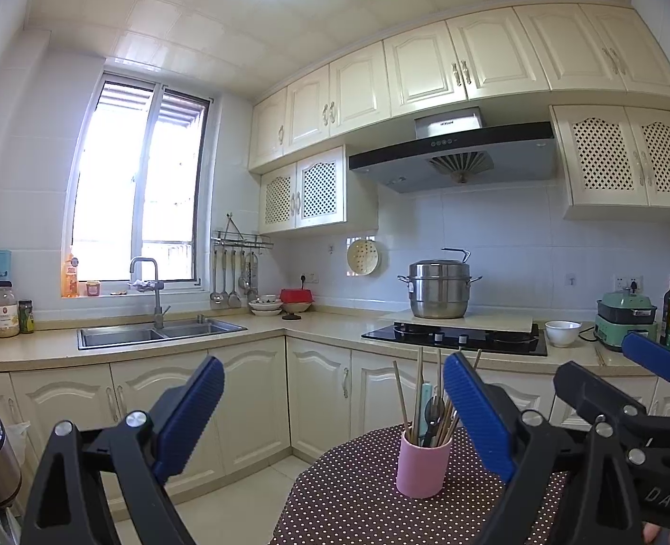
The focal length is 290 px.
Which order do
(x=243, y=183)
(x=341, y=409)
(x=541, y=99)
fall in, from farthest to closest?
(x=243, y=183)
(x=341, y=409)
(x=541, y=99)

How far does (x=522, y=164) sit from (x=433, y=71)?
55.4 cm

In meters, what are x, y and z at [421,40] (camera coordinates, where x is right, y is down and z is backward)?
(0.414, -1.109, -1.026)

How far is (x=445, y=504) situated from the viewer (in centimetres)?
31.9

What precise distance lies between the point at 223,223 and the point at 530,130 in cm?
168.0

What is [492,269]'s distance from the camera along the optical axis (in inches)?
50.51

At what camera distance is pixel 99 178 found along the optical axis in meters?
1.169

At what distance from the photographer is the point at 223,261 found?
67.68 inches

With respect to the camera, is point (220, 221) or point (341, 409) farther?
point (220, 221)

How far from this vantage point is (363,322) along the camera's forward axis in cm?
151.6

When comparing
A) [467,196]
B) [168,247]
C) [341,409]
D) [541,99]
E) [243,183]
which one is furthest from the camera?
[243,183]

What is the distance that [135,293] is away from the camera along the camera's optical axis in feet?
4.261

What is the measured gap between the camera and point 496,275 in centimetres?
127.1

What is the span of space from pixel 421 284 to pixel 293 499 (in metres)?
0.953

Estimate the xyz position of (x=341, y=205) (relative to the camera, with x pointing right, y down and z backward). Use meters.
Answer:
(0.034, -0.344, -1.489)

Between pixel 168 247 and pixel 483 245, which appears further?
pixel 168 247

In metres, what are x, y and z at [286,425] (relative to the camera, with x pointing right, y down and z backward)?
(-0.252, 0.801, -1.376)

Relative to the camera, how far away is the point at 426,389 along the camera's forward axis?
435mm

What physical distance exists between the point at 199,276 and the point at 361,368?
1153 millimetres

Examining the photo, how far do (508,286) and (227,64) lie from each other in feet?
6.557

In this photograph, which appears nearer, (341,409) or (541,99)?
(541,99)

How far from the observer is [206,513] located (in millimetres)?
832

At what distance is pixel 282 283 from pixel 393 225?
35.65 inches
